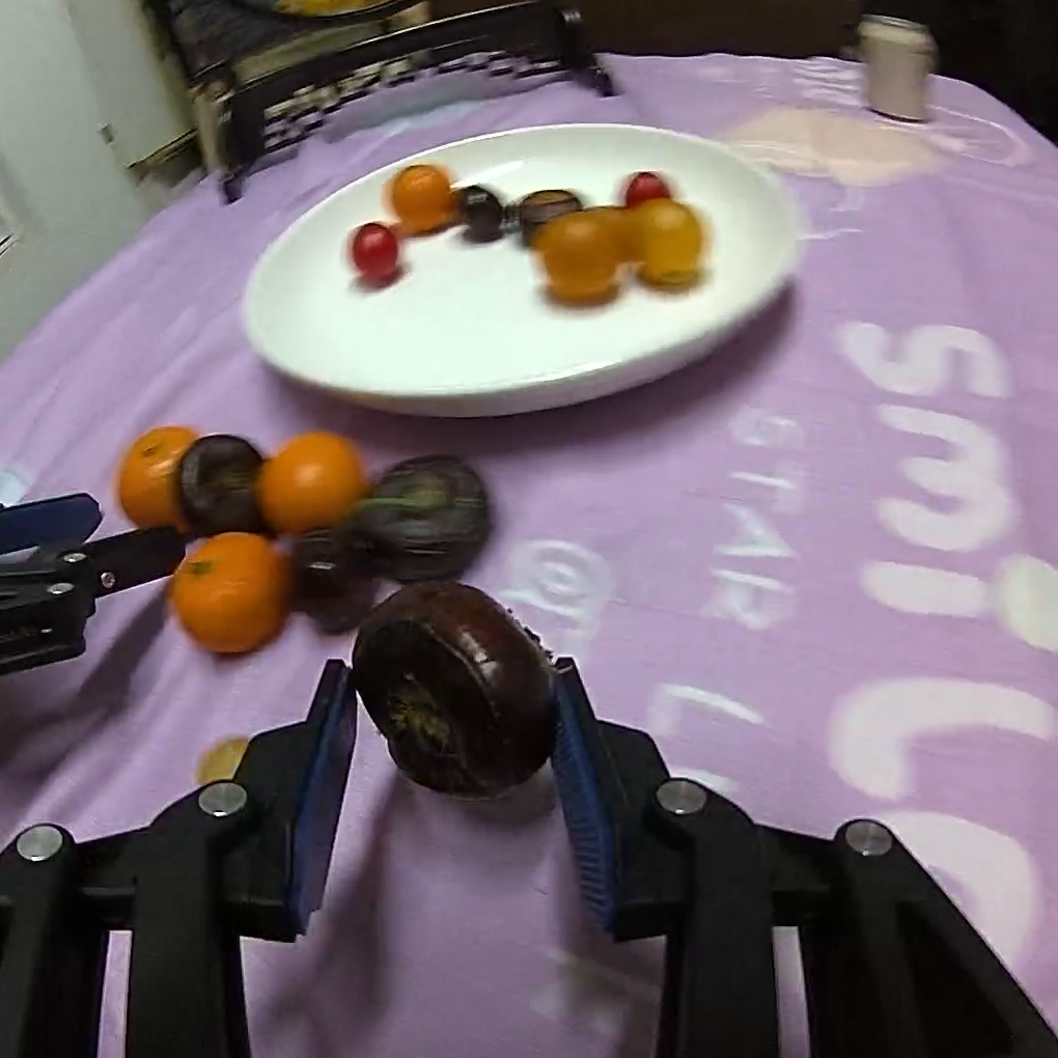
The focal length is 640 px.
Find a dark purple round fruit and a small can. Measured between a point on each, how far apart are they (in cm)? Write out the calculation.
Dark purple round fruit: at (420, 525), depth ~ 18.1 cm
Small can: at (898, 52), depth ~ 31.2 cm
Gap across the image ~ 52.2 cm
Depth gap = 31.2 - 18.1 = 13.1 cm
Total distance = sqrt(gap across the image**2 + depth gap**2) = sqrt(52.2**2 + 13.1**2) = 53.8 cm
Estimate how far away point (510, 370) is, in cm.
23.6
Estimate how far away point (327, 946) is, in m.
0.125
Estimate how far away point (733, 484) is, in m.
0.185
